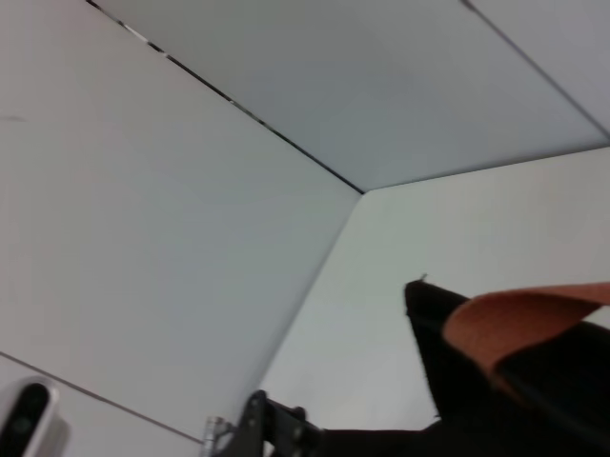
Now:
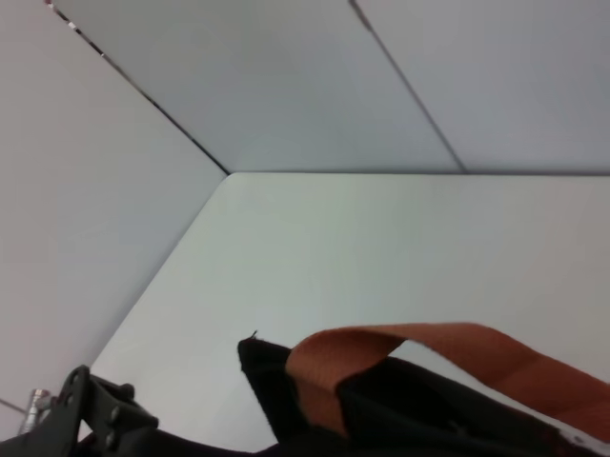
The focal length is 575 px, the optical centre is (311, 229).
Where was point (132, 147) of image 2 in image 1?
[269, 182]
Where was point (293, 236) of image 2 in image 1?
[432, 245]
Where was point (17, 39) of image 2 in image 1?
[158, 102]
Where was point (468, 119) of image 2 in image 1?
[603, 80]
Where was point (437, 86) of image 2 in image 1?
[559, 50]
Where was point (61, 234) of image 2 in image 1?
[217, 273]
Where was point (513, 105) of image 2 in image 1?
out of view
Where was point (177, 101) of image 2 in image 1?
[303, 131]
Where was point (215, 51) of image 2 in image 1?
[326, 73]
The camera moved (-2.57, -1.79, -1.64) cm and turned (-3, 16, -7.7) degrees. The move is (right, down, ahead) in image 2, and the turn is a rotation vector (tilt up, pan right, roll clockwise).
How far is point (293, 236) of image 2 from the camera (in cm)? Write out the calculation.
In image 1: (432, 245)
Lens distortion: small
Without the rotation = (432, 245) rotated by (3, -16, 7.7) degrees = (269, 220)
Shift in x = 269 - 293 = -24 px
Pixels from centre = 269 - 311 = -42 px
Depth = (focal length * move right - pixels from centre * move ahead) / shift = (575 * (-2.57) - (-42) * (-1.64)) / (-24) = (-1477.75 - 68.88) / (-24) = -1546.63 / (-24) = 64.4 cm
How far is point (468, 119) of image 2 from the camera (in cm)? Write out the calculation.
In image 1: (603, 80)
Lens distortion: small
Without the rotation = (603, 80) rotated by (3, -16, 7.7) degrees = (442, 91)
Shift in y = 91 - 119 = -28 px
Pixels from centre = 91 - 229 = -138 px
Depth = (focal length * move down - pixels from centre * move ahead) / shift = (575 * (-1.79) - (-138) * (-1.64)) / (-28) = (-1029.25 - 226.32) / (-28) = -1255.57 / (-28) = 44.8 cm
